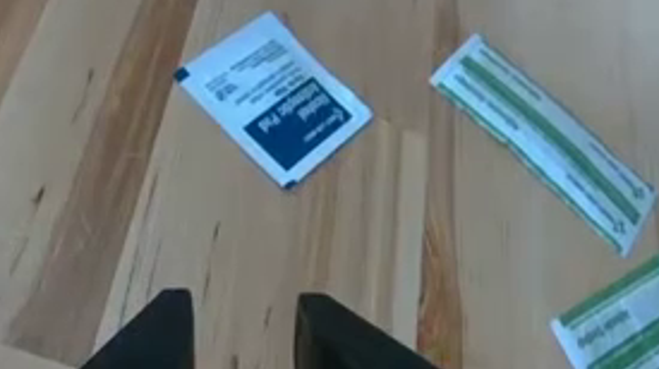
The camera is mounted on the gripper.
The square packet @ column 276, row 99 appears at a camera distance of 25 cm.
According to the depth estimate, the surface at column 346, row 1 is 29 cm from the camera.
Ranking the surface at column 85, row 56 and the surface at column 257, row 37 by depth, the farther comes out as the surface at column 257, row 37.
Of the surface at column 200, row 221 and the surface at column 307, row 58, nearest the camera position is the surface at column 200, row 221.
